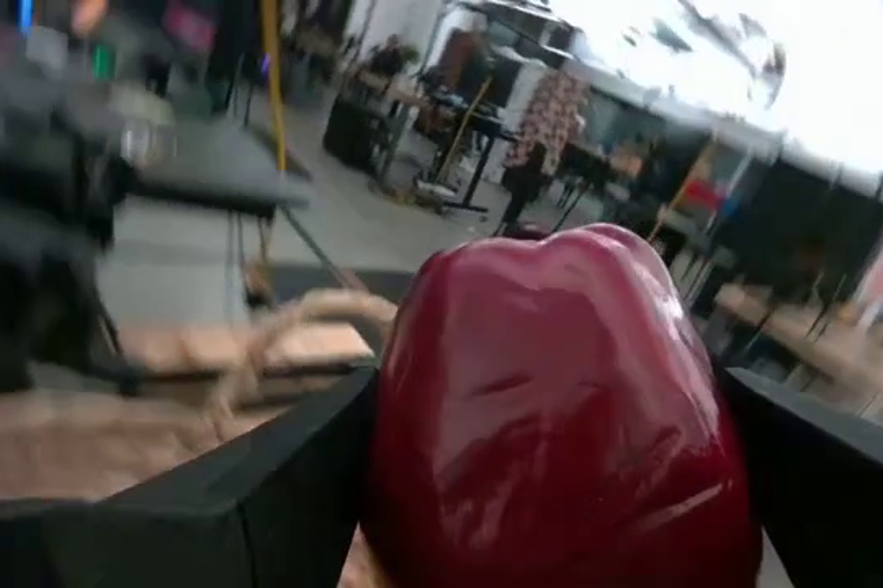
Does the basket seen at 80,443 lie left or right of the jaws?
Left

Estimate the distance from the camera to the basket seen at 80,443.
About 307 millimeters

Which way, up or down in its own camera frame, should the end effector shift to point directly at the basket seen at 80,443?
Down

